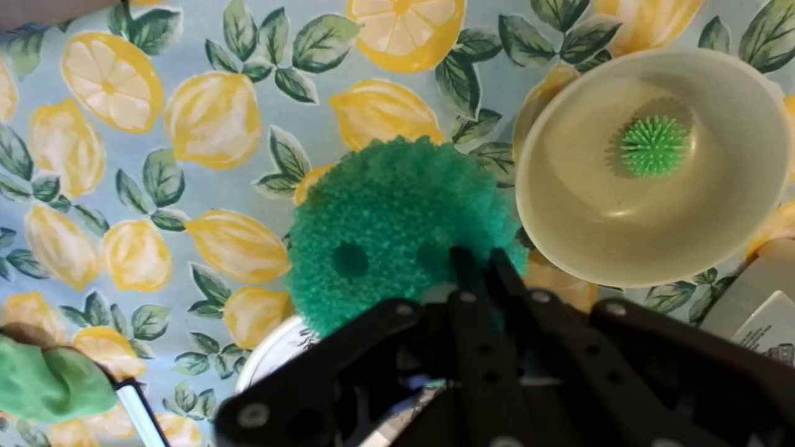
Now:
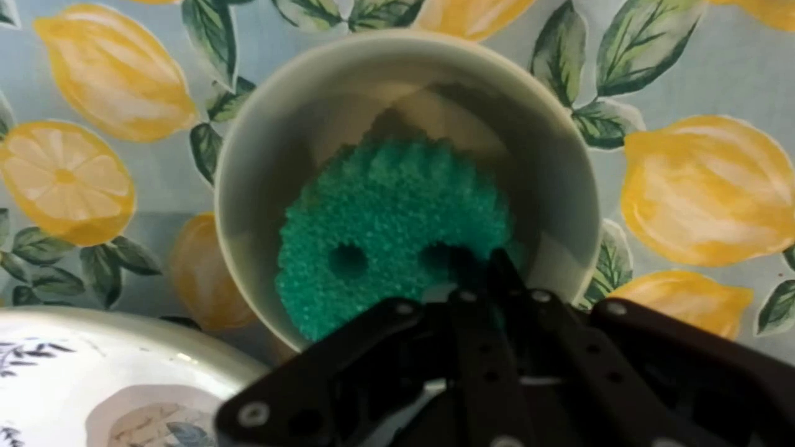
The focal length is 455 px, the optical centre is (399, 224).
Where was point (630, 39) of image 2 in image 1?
[766, 36]
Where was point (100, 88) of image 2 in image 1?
[374, 134]
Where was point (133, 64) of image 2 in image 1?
[399, 114]
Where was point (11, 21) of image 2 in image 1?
[312, 100]
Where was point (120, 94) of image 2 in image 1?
[388, 136]
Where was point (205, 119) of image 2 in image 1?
[450, 143]
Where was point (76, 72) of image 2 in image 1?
[357, 127]
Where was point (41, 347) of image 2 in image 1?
hidden
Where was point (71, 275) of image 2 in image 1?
hidden
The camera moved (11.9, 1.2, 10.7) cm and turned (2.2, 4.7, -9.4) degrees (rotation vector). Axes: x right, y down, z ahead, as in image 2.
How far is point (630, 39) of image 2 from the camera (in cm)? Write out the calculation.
In image 1: (766, 36)
Lens distortion: small
Without the rotation = (766, 36) rotated by (-2.2, -4.7, 9.4) degrees = (726, 121)
Disparity in x = 726 - 630 = 96 px
Pixels from centre = 726 - 399 = 327 px
Depth = (focal length × move right - pixels from centre × move ahead) / disparity = (455 × 11.9 - 327 × 10.7) / 96 = (5414.5 - 3498.9) / 96 = 1915.6 / 96 = 20.0 cm
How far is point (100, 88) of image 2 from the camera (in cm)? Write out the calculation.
In image 1: (374, 134)
Lens distortion: small
Without the rotation = (374, 134) rotated by (-2.2, -4.7, 9.4) degrees = (350, 146)
Disparity in x = 350 - 100 = 250 px
Pixels from centre = 350 - 399 = -49 px
Depth = (focal length × move right - pixels from centre × move ahead) / disparity = (455 × 11.9 - (-49) × 10.7) / 250 = (5414.5 - (-524.3)) / 250 = 5938.8 / 250 = 23.8 cm
